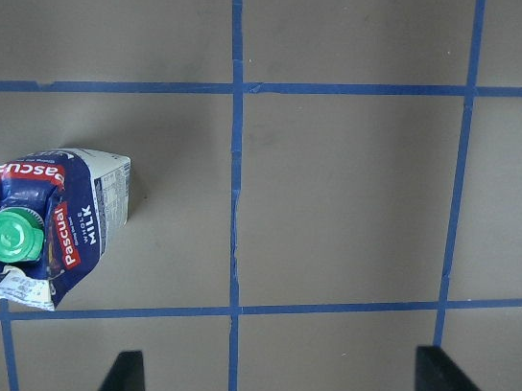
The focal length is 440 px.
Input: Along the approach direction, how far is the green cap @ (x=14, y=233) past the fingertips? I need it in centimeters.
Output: 10.5 centimeters
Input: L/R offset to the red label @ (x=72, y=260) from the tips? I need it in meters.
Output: left 0.131 meters
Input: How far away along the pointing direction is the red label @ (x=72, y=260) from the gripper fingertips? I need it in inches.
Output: 5.8 inches
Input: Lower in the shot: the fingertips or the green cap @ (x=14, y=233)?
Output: the fingertips
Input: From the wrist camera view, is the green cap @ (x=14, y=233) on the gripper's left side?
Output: yep
